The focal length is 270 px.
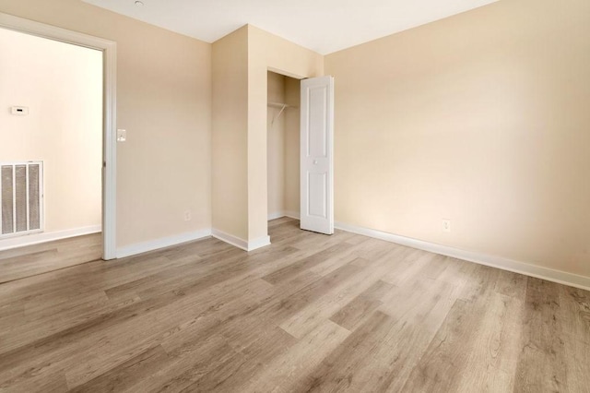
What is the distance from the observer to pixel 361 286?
227cm

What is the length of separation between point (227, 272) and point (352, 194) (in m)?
2.07

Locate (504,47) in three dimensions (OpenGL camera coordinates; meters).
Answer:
(1.95, 1.39, -2.51)

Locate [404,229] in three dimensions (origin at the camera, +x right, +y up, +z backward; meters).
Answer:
(1.34, -0.40, -3.31)

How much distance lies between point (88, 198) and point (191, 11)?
9.29 ft

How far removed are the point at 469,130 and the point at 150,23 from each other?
358 centimetres

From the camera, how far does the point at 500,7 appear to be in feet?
8.26

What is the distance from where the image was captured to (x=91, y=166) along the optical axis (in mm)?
3766

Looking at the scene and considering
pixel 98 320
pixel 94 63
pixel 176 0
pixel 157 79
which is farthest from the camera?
pixel 94 63

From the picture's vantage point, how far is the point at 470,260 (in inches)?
111

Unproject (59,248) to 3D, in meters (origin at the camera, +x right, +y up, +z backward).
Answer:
(-2.74, -0.61, -3.14)

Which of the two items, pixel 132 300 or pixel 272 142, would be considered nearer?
pixel 132 300

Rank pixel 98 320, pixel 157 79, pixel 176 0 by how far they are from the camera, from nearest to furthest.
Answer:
pixel 98 320
pixel 176 0
pixel 157 79

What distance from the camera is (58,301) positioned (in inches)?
80.0

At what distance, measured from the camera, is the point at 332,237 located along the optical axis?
11.9ft

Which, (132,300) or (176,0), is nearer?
(132,300)

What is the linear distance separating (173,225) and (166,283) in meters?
1.16

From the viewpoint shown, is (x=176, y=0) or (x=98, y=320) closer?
(x=98, y=320)

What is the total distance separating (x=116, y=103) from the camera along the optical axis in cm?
277

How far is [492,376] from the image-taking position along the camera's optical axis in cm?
134

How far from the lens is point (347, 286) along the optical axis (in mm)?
2270

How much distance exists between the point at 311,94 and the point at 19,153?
11.9ft

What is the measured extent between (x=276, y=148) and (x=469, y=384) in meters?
4.07
